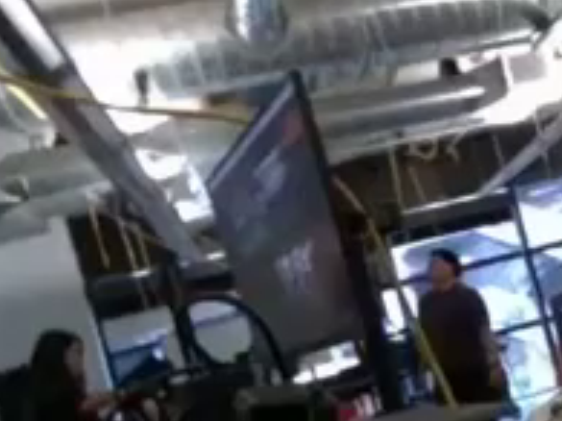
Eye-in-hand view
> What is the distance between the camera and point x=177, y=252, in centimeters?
516.1 centimeters
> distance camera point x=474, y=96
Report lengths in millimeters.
5155 millimeters
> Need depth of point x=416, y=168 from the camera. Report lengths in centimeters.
522.4 centimeters
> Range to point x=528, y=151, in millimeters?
5145 millimeters
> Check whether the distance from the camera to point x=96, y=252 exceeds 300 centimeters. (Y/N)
Y
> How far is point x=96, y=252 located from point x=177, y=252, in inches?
16.4 inches
